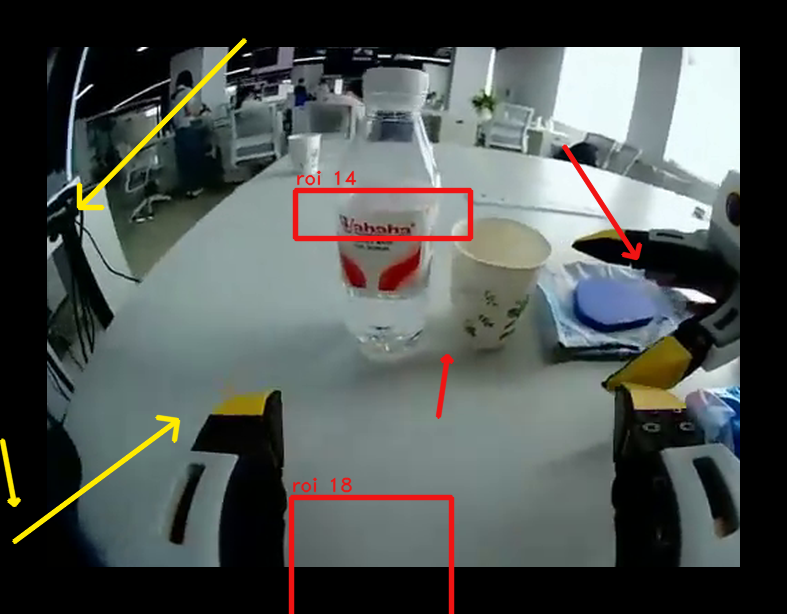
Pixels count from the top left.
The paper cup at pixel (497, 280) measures 54 mm across.
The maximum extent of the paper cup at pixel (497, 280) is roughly 96 mm.
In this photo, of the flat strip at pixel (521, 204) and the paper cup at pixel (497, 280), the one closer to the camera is the paper cup.
